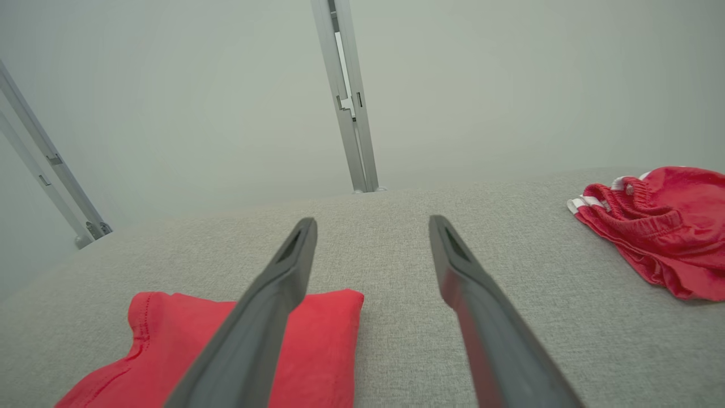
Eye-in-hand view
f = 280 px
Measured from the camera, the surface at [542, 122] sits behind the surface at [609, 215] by 39.5 centimetres.
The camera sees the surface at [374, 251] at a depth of 32.4 centimetres.
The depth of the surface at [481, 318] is 6.8 centimetres.
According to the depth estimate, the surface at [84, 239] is 92.7 centimetres from the camera.
